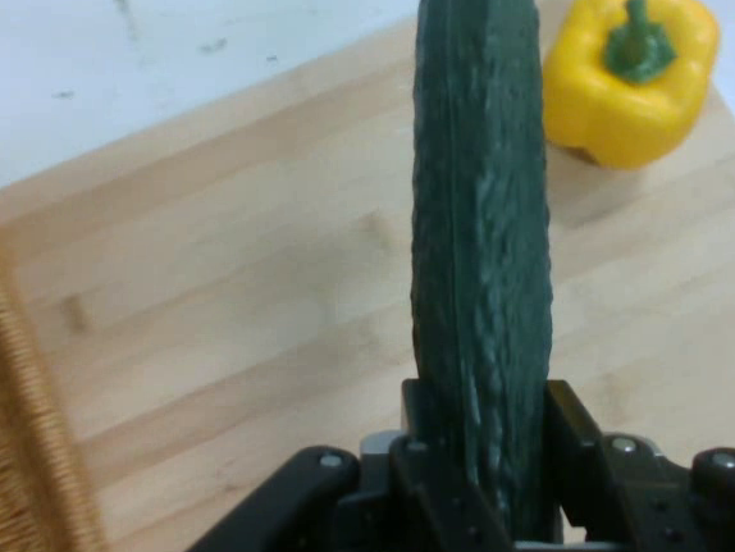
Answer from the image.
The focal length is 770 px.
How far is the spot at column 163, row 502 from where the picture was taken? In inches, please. 13.9 inches from the camera.
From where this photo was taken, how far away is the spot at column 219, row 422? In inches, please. The camera is 14.2 inches from the spot at column 219, row 422.
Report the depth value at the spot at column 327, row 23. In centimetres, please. Roughly 42.6 centimetres.
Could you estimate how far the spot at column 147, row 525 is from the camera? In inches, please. Somewhere near 13.8 inches.
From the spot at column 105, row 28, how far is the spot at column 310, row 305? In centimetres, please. The distance is about 19.9 centimetres.
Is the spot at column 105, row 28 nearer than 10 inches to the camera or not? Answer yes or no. No
